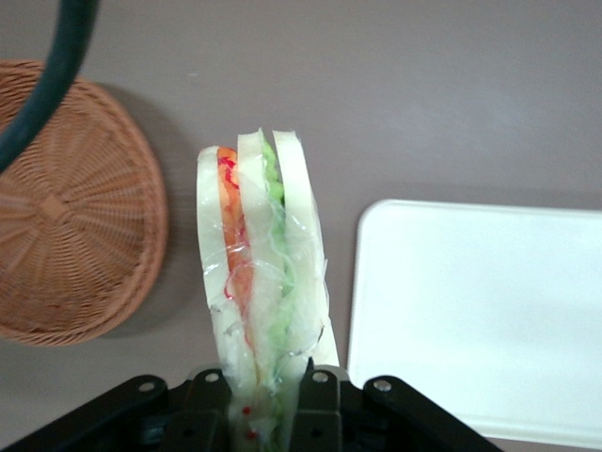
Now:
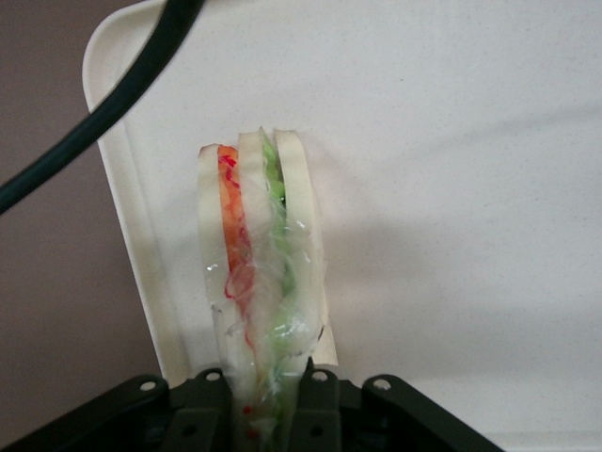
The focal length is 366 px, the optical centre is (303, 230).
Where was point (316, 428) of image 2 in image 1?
on the gripper
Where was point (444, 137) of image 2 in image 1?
[513, 287]
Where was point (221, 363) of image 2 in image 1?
on the gripper
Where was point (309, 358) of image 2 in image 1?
on the gripper
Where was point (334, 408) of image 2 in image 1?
on the gripper
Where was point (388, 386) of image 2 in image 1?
on the gripper
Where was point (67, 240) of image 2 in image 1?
hidden
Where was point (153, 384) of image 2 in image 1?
on the gripper
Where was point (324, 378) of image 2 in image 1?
on the gripper
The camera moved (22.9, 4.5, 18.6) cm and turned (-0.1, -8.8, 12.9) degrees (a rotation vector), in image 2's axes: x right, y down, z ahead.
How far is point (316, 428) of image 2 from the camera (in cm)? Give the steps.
In image 1: it moves with the camera, so can't triangulate
Estimated depth ≈ 8.7 cm
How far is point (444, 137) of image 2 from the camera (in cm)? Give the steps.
In image 1: (513, 287)
Lens distortion: small
With the camera's turn undone = (513, 287) rotated by (0.1, 8.8, -12.9) degrees = (604, 232)
Shift in x = 604 - 444 = 160 px
Pixels from centre = 604 - 303 = 301 px
Depth = (focal length * move right - pixels from centre * move ahead) / shift = (366 * 22.9 - 301 * 18.6) / 160 = (8381.4 - 5598.6) / 160 = 2782.8 / 160 = 17.4 cm
